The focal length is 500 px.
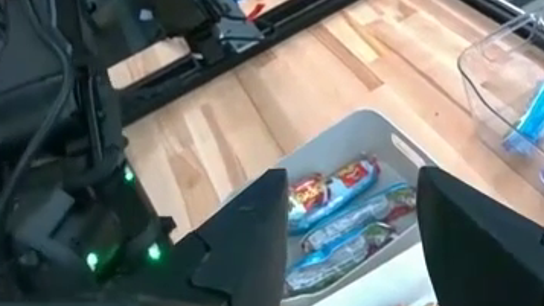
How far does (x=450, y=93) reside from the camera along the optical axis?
60.6cm

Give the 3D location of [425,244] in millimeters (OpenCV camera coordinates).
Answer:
(31, 18, 98)

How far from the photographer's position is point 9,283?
11.70 inches

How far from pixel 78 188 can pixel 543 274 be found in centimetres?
31.2

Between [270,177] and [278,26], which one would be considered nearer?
[270,177]

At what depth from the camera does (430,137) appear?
1.885 ft

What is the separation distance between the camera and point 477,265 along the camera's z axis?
0.08 m

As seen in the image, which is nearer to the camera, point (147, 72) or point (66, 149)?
point (66, 149)

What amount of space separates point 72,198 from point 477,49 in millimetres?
530

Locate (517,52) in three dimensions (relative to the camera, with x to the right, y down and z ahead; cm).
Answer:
(31.8, -13.0, 60.9)

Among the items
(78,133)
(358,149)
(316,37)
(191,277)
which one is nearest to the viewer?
(191,277)

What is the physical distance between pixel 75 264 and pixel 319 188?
27.4cm

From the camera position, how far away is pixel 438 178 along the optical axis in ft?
0.32

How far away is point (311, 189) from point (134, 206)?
20.2cm

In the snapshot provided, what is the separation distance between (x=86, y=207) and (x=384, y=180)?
0.32 metres

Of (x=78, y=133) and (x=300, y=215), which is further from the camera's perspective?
(x=300, y=215)

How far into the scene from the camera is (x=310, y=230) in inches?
20.52

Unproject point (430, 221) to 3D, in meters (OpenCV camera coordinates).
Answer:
(0.031, 0.013, 0.095)

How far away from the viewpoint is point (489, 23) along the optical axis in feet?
2.17

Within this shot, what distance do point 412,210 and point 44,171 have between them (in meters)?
0.33

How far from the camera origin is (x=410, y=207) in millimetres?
491

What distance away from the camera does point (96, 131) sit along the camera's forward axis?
336mm

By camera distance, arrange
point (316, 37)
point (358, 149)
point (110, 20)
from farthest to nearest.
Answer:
point (110, 20) → point (316, 37) → point (358, 149)
